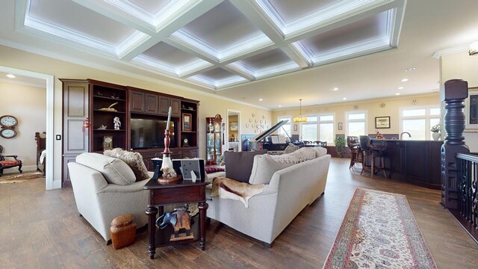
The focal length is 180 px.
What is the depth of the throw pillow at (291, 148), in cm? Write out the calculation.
Edge pixels: (283, 153), (298, 146)
Actual size ≈ 26.7 cm
Size in the image = sqrt((298 - 283)^2 + (153 - 146)^2) = 17 px
Distance from the camera = focal length * actual size / size in the image = 180 * 26.7 / 17 = 282.7 cm
